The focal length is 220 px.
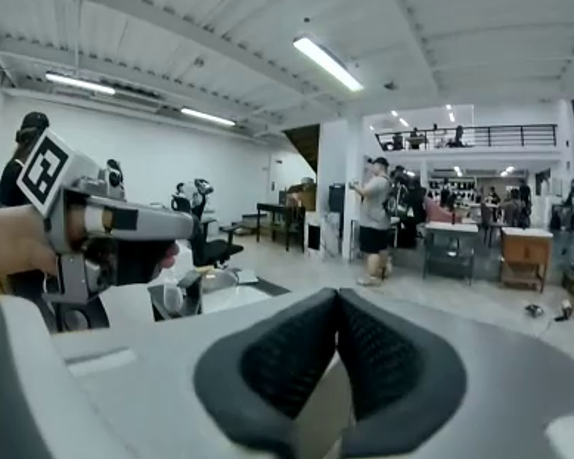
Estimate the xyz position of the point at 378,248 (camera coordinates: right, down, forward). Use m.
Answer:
(1.169, 0.282, 2.750)

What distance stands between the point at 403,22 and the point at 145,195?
209.29 inches

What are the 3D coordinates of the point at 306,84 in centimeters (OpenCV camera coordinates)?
(22.4, -228.6, 305.0)

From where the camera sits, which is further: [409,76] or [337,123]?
[337,123]

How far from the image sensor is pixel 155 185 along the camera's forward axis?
4.616 m

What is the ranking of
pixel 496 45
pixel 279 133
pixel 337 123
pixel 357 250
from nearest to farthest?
pixel 496 45 < pixel 357 250 < pixel 337 123 < pixel 279 133

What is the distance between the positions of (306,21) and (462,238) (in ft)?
11.961

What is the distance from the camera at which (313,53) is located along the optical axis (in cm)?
175.5

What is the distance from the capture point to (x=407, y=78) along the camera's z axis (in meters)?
2.373

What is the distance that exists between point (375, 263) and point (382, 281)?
12.45 inches

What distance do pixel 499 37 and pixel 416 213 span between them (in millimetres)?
2901

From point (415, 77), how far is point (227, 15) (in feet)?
8.460

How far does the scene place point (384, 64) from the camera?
2133 millimetres

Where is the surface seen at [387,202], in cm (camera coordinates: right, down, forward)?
(122.0, -29.7, 251.7)

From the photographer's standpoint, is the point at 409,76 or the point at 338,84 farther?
the point at 338,84

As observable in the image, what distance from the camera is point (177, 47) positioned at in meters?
2.261

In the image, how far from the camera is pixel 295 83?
115.57 inches

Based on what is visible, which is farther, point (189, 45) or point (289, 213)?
point (289, 213)

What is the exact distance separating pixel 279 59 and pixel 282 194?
9.926ft

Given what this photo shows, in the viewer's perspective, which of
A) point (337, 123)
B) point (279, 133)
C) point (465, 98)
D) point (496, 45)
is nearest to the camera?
point (496, 45)

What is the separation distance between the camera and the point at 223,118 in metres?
4.484

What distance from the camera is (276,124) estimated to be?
479.4 cm

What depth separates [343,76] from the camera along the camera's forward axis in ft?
6.959
